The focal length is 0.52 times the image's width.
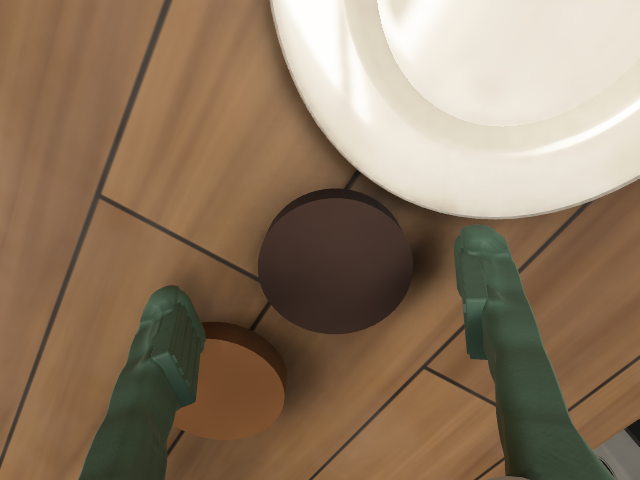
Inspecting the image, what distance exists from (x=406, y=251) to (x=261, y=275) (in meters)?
0.062

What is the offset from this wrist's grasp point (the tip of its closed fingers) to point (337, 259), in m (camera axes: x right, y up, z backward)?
(0.007, 0.010, -0.009)

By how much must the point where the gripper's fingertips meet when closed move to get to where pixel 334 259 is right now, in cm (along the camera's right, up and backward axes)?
(0.6, 1.0, -0.9)

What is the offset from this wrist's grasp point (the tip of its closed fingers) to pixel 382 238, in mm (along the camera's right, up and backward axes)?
(25, 19, -4)

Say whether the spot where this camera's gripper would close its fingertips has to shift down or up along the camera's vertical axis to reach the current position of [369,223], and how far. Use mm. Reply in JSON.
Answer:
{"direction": "up", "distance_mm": 25}

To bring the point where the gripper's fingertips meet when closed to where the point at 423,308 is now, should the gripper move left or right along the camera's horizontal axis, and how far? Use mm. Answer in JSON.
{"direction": "right", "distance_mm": 51}

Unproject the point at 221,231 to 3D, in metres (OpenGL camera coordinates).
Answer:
(-0.045, 0.004, -0.154)

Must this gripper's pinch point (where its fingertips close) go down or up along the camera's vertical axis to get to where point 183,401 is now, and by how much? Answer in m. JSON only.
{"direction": "down", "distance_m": 0.032}

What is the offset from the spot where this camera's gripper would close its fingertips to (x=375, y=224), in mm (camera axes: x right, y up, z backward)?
(22, 25, -2)

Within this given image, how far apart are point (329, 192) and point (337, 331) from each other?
65mm

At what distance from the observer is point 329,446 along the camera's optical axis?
213 mm

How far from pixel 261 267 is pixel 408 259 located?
0.204 ft

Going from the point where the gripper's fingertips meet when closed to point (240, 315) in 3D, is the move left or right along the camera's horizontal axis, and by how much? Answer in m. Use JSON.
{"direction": "left", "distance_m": 0.041}

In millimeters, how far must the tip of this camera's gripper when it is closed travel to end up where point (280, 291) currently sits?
24

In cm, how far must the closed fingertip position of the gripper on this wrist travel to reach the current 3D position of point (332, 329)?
3.3

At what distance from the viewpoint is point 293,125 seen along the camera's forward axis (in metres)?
0.135

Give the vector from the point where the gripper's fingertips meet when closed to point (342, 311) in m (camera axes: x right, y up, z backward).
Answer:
(0.010, -0.014, -0.020)

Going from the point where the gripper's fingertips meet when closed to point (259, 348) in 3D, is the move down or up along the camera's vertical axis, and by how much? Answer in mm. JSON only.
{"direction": "down", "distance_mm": 36}

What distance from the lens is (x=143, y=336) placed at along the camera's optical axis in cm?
11.4

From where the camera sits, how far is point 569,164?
0.417 ft
